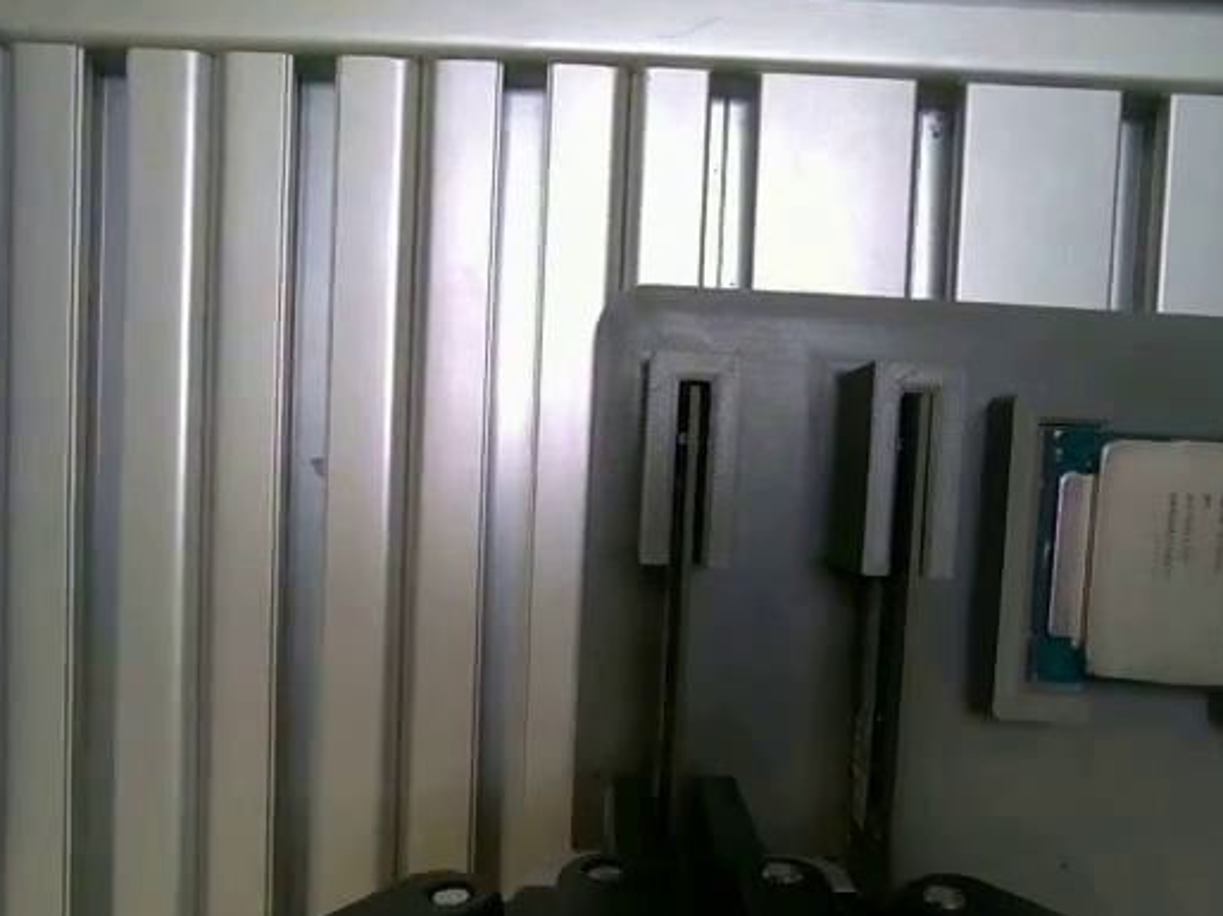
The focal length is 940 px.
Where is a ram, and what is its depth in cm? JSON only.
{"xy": [672, 634], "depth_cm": 17.1}
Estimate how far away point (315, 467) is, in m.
0.186
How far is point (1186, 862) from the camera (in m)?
0.177
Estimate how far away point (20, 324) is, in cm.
18.2
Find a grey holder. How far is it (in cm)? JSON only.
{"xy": [779, 679], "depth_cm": 17.5}
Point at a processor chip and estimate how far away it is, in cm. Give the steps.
Location: (1190, 562)
Edge pixels: (1178, 685), (1194, 440)
Apparent span = √((1194 − 1178)² + (685 − 440)²) = 246 px
Real span ≈ 4.3 cm
Depth = focal length × real span ÷ apparent span = 940 × 4.3 ÷ 246 = 16.4 cm
